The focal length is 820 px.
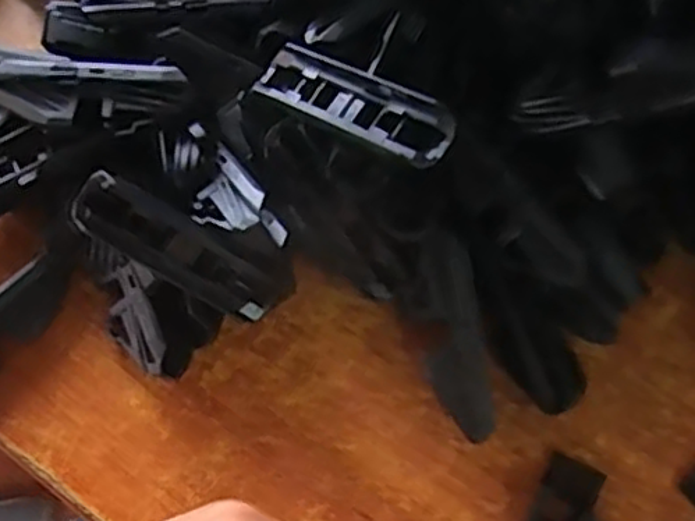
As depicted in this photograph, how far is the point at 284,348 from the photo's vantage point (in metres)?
0.305

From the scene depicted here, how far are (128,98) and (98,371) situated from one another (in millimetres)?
100

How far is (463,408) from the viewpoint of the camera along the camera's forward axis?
280 millimetres

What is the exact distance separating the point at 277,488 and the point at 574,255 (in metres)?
0.130

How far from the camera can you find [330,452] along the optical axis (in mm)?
292

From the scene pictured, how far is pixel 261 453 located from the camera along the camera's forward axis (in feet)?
0.956

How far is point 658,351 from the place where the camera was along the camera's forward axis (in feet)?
0.998

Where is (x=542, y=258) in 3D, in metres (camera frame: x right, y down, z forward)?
(0.066, -0.001, 0.281)

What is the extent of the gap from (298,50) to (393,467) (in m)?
0.147

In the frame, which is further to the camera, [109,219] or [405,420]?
[405,420]

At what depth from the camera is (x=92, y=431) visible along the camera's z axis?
293 millimetres

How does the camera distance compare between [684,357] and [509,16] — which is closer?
[509,16]

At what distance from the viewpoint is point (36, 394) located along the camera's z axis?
0.297 meters

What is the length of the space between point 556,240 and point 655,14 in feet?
0.255

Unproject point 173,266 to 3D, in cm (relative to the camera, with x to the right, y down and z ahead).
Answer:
(-6.0, 0.2, 28.0)

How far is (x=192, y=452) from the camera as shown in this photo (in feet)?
0.952

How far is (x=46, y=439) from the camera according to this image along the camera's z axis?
0.291 m

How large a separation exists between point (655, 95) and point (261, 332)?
0.514 ft

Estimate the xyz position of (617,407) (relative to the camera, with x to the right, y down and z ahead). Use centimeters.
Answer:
(9.6, 5.2, 29.6)

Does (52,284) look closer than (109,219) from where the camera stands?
No

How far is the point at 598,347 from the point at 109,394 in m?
0.180
